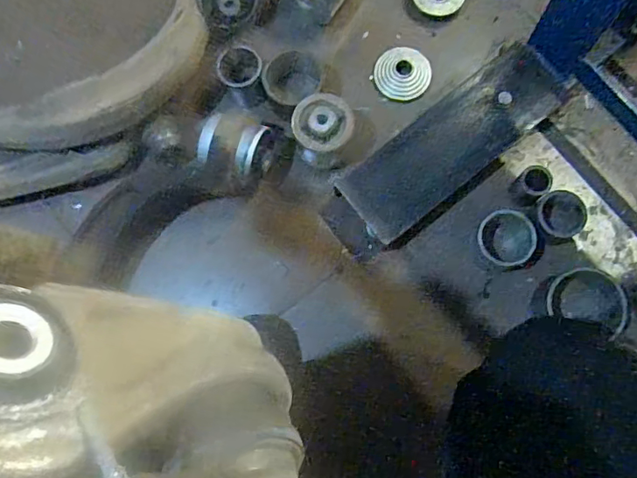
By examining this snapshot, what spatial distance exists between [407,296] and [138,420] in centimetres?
49.8

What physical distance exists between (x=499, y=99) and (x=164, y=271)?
47.6 centimetres

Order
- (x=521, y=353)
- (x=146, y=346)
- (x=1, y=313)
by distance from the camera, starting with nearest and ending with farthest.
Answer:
(x=1, y=313) → (x=146, y=346) → (x=521, y=353)

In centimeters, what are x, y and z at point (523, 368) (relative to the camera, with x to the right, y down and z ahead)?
(24.6, 15.4, 62.6)

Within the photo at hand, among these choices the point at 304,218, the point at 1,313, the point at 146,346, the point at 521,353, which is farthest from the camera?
the point at 304,218

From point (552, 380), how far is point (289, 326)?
32.3 cm

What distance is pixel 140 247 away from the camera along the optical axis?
685mm

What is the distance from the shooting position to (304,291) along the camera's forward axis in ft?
2.22

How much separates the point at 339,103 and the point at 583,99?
0.34 m

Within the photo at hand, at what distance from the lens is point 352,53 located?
2.478 feet

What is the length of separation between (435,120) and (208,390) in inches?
21.77

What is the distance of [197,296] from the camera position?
27.05 inches

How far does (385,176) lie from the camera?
2.202 ft

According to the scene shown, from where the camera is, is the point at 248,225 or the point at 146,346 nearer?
the point at 146,346

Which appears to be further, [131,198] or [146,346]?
[131,198]

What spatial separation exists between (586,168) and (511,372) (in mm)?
296

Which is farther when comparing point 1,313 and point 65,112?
point 65,112

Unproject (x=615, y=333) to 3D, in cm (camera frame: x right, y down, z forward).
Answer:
(34.4, 11.0, 60.0)

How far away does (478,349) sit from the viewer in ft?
2.09

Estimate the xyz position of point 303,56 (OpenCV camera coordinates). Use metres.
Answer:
(-0.020, -0.245, 0.721)

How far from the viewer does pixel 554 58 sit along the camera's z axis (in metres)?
0.67

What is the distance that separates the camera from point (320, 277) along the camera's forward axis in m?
0.68

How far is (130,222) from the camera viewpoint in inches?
26.82
